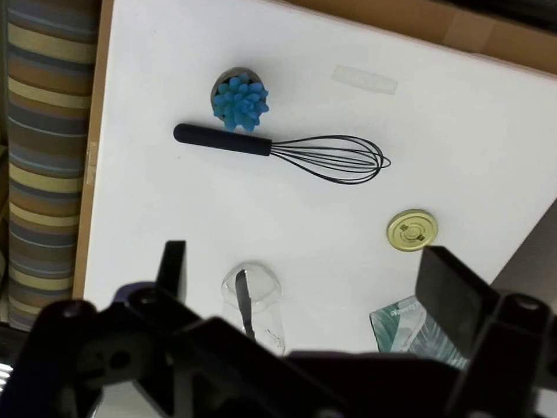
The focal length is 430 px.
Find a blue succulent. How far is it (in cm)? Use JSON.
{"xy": [241, 95], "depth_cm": 45.7}
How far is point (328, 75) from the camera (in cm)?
51.3
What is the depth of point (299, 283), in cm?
67.4
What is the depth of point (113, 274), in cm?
68.1
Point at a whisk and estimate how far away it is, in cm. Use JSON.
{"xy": [342, 158], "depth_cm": 56.5}
